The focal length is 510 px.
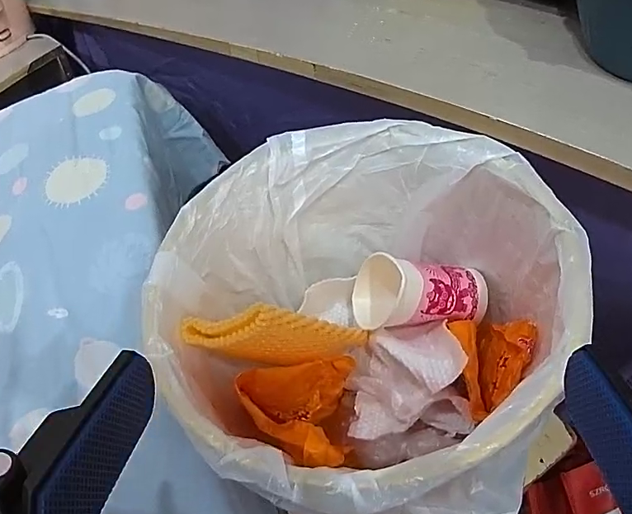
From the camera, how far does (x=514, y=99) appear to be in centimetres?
33.7

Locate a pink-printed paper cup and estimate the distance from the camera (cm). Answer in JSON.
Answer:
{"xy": [423, 294], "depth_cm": 33.4}

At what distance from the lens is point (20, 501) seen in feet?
0.223

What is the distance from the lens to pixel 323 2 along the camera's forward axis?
50.1cm

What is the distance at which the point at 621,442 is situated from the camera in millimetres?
77

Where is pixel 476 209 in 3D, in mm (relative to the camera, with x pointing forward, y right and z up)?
(344, 112, 32)

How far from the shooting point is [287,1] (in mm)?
521

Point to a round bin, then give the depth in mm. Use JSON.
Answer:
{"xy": [530, 422], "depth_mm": 202}

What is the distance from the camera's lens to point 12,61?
0.758 metres

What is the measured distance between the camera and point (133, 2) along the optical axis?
63.5 cm

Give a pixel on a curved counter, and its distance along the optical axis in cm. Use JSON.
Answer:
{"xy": [440, 47], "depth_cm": 40.0}

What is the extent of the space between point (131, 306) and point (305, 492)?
7.14 inches

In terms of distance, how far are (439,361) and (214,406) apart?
144 millimetres

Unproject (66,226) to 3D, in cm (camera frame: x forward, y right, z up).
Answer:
(37.8, -20.2, 2.1)

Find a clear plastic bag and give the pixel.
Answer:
[324, 162]

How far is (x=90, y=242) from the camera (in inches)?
14.32

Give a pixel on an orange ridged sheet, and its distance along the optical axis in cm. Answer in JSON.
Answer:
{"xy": [266, 337], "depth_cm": 28.0}

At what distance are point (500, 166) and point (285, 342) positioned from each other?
173 millimetres

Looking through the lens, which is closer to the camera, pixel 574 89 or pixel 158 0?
pixel 574 89

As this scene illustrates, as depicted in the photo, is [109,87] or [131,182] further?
[109,87]

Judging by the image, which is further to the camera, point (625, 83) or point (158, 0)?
point (158, 0)

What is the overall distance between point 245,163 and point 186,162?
31.8 centimetres
